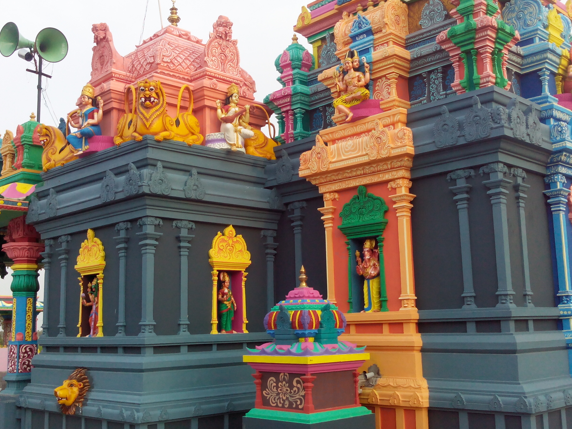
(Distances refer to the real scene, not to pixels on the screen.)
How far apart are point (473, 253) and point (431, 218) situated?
910 millimetres

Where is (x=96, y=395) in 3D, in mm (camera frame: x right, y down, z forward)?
(-3198, 3066, 11268)

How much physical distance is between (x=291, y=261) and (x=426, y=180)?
3.33m

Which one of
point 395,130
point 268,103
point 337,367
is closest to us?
point 337,367

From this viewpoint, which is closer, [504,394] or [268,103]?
[504,394]

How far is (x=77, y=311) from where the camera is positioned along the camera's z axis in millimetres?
12587

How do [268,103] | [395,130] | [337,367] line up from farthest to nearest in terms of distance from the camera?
[268,103]
[395,130]
[337,367]

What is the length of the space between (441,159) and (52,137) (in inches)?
315

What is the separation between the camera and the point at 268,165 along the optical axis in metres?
13.3

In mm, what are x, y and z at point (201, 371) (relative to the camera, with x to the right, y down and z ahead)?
(-1461, 2701, 11483)

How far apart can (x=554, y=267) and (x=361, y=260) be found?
10.1ft

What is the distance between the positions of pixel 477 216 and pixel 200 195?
4.72m

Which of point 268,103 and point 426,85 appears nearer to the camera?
point 426,85

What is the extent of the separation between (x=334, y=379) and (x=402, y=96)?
542cm

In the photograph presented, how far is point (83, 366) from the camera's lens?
1180cm

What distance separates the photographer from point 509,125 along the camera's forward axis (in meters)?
9.88

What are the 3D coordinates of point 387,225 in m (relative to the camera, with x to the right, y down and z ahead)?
(1.66, 0.18, 11.06)

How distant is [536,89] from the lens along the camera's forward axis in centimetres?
1186

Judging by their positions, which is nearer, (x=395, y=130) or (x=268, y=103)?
(x=395, y=130)

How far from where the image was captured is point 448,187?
1049 centimetres

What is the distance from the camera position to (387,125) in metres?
11.2

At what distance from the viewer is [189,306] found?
11.6 m

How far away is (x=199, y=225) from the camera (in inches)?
474
